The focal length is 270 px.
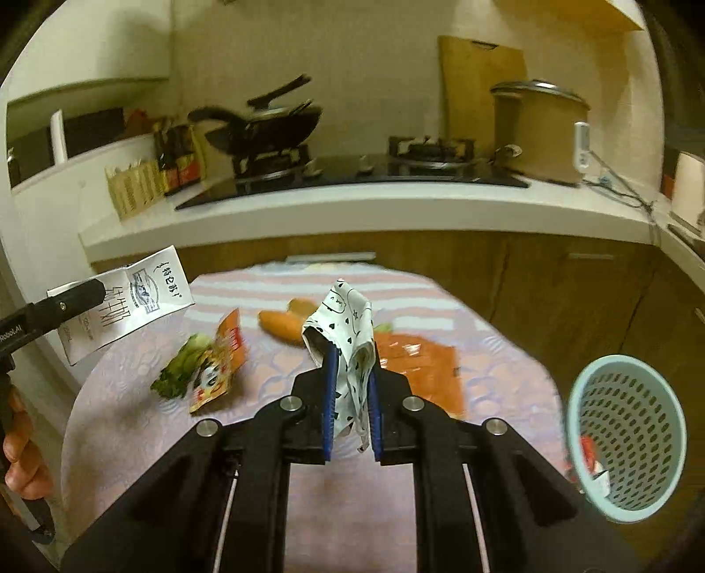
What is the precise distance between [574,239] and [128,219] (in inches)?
41.98

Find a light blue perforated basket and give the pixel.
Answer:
(626, 445)

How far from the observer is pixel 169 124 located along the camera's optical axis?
0.693 meters

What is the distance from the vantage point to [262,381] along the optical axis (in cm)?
25.7

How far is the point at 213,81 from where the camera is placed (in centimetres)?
70.6

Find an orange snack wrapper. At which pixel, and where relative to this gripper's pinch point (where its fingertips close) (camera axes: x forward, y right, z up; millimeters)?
[220, 366], offset (114, -133, -44)

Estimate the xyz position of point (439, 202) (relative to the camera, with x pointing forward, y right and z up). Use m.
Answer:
(0.357, 0.123, 0.120)

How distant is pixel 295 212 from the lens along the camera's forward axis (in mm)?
386

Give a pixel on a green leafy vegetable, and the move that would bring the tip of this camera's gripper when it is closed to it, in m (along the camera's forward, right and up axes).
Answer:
(181,370), offset (0.116, -0.188, -0.056)

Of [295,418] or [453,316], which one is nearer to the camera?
[295,418]

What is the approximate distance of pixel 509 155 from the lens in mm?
493

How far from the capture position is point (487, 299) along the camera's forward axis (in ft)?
1.516

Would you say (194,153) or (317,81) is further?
(194,153)

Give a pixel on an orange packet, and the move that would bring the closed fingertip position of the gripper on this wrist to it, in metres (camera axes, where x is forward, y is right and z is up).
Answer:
(419, 366), offset (0.104, 0.060, -0.035)

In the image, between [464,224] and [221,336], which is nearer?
[221,336]

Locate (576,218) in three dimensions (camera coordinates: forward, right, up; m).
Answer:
(0.331, 0.379, 0.116)

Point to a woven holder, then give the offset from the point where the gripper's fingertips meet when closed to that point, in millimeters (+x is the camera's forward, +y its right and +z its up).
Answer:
(132, 190), offset (442, -653, 325)

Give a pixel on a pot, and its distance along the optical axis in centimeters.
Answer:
[538,128], 41.0 centimeters

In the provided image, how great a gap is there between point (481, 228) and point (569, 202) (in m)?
0.196

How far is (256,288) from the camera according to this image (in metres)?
0.386

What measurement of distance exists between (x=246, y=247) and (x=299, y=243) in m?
0.097

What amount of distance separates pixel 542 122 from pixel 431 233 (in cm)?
39.8

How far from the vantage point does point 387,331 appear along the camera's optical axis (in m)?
0.288
